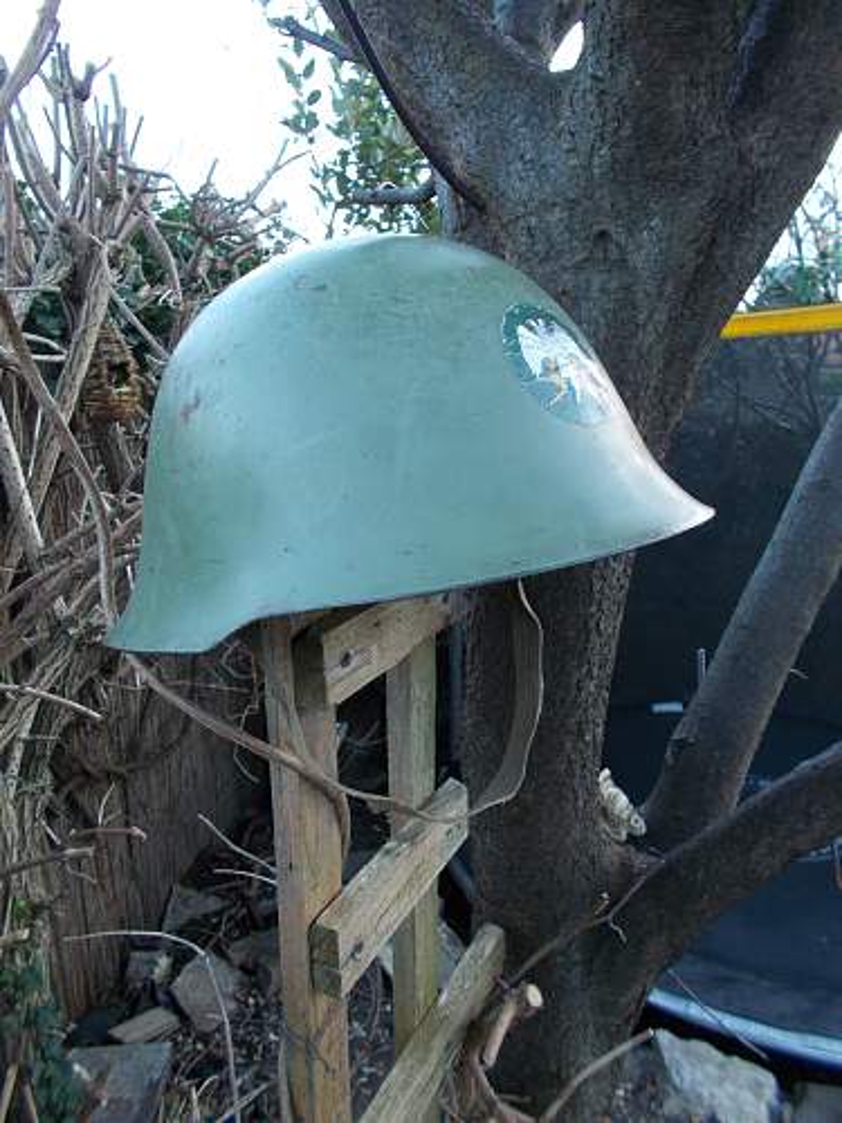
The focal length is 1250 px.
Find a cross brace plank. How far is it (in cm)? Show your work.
Location: (385, 892)
Edge pixels: (315, 984), (465, 791)
Size in pixels = √((465 - 315)² + (984 - 791)²) = 244 px
True size ≈ 14.3 cm
Depth = focal length × true size / size in pixels = 1250 × 14.3 / 244 = 73.3 cm
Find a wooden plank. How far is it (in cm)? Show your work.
Location: (414, 789)
Edge pixels: (409, 654), (423, 1121)
Size in pixels = √((423 - 409)² + (1121 - 654)²) = 467 px
True size ≈ 31.0 cm
Depth = focal length × true size / size in pixels = 1250 × 31.0 / 467 = 83.0 cm
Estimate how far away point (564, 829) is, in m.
0.928
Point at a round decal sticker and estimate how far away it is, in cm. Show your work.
Location: (555, 367)
Edge pixels: (508, 311), (602, 421)
Size in pixels = √((602 - 508)² + (421 - 311)²) = 145 px
True size ≈ 6.8 cm
Depth = focal length × true size / size in pixels = 1250 × 6.8 / 145 = 58.6 cm
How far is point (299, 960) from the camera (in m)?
0.678
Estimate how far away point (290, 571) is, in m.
0.519
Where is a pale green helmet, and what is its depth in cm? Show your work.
Location: (378, 443)
Edge pixels: (149, 492), (616, 394)
Size in pixels = √((616 - 149)² + (492 - 394)²) = 477 px
True size ≈ 20.9 cm
Depth = focal length × true size / size in pixels = 1250 × 20.9 / 477 = 54.8 cm
